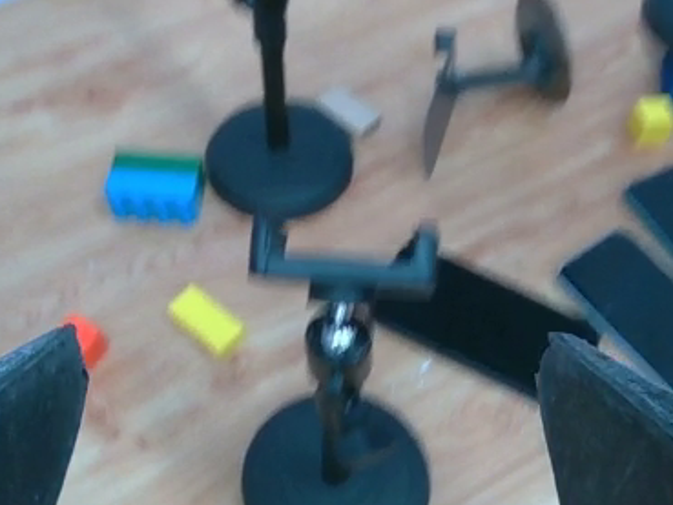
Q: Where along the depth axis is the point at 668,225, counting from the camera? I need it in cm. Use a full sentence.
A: The z-distance from the camera to the point at 668,225 is 57.3 centimetres.
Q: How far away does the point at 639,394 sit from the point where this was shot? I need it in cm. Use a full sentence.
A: The point at 639,394 appears at a camera distance of 11.0 centimetres.
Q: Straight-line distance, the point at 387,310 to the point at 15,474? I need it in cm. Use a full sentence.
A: The actual distance between the point at 387,310 and the point at 15,474 is close to 42.7 centimetres.
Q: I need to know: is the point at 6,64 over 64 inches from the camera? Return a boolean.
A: false
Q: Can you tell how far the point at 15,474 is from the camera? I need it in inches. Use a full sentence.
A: From where the picture was taken, the point at 15,474 is about 4.4 inches away.
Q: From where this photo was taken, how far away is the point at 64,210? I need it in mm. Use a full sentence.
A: In camera coordinates, the point at 64,210 has a depth of 578 millimetres.
